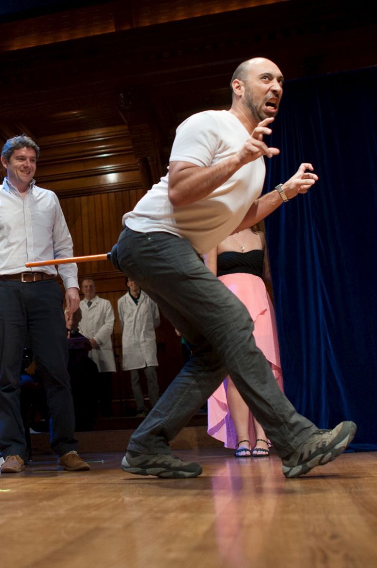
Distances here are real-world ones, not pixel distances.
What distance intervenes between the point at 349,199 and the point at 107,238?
3788 millimetres

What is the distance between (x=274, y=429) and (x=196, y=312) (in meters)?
0.36

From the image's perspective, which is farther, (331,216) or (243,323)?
(331,216)

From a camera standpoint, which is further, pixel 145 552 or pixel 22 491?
pixel 22 491

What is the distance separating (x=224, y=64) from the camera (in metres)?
4.29

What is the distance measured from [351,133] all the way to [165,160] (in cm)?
286

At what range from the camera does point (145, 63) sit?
4297mm

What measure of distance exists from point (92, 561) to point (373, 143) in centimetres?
314

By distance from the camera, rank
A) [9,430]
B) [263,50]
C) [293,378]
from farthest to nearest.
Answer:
1. [263,50]
2. [293,378]
3. [9,430]

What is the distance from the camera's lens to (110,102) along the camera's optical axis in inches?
198

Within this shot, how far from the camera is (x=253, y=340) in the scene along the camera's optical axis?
1631mm

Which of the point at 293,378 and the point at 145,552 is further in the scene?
the point at 293,378

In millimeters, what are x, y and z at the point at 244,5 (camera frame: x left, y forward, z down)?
(-426, 4781, -2113)

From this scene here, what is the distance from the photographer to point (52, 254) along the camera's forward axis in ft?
9.55

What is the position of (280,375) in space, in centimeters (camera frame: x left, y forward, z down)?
(-49, 338, 49)

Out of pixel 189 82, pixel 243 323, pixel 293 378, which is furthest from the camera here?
pixel 189 82

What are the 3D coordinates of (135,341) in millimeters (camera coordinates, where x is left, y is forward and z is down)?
(477, 5633, 517)

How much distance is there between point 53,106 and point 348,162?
2608 mm

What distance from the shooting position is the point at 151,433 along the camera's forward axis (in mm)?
1812

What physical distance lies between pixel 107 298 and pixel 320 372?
148 inches

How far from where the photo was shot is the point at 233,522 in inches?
39.3

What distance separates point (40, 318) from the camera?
2654 mm

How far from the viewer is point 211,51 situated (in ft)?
13.7
